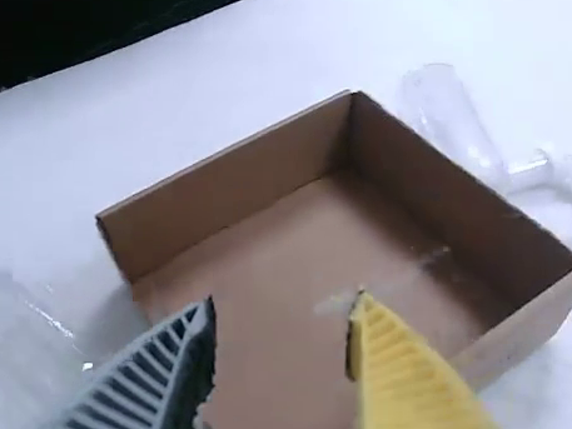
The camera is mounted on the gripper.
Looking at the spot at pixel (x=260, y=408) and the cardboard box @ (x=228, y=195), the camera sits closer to the spot at pixel (x=260, y=408).
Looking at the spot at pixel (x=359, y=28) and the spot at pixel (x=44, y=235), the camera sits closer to the spot at pixel (x=44, y=235).
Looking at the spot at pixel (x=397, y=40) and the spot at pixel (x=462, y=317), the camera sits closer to the spot at pixel (x=462, y=317).
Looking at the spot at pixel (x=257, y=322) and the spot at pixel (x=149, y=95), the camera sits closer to the spot at pixel (x=257, y=322).
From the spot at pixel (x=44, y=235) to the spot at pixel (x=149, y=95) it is 142mm.
